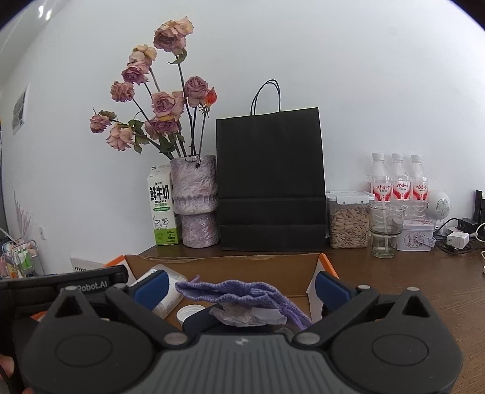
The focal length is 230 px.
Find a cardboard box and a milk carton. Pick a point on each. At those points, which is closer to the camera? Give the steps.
Cardboard box: pixel (292, 274), depth ≈ 32.1 cm
Milk carton: pixel (167, 229), depth ≈ 63.5 cm
Depths: 32.1 < 63.5
Answer: cardboard box
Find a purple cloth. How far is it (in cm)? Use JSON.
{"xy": [260, 294], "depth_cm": 13.8}
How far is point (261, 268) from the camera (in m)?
0.326
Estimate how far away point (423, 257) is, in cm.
37.8
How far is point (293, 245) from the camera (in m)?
0.522
